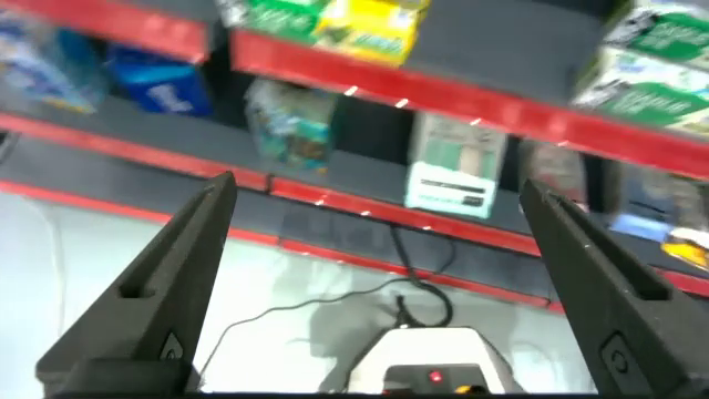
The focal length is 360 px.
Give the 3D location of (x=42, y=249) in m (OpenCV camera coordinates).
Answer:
(-0.984, 0.132, 1.140)

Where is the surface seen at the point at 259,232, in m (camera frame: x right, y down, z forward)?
(-0.283, 0.074, 1.085)

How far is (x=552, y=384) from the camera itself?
1.215 metres

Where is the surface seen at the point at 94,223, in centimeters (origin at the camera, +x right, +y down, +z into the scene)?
(-83.5, 5.0, 116.1)

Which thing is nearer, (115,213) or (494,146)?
(494,146)

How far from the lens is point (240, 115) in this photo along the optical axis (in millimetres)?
777

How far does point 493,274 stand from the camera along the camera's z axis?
115.9 centimetres

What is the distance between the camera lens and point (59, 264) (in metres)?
1.137

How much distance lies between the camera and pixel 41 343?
1099 mm

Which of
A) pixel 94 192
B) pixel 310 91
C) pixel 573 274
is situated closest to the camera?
pixel 573 274

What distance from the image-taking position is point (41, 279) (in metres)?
1.126

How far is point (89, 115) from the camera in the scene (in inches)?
29.05

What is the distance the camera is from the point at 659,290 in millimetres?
80

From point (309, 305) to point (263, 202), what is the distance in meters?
0.364

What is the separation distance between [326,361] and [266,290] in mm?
294

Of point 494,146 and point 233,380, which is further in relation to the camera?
point 233,380

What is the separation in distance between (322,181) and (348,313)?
1.940ft

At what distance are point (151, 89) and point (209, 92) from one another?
0.349ft

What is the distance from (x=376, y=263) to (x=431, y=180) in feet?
1.529

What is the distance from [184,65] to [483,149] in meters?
0.572

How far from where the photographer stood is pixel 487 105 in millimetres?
390

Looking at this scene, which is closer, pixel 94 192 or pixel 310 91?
pixel 310 91

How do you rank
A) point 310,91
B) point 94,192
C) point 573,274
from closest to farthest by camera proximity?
point 573,274 → point 310,91 → point 94,192
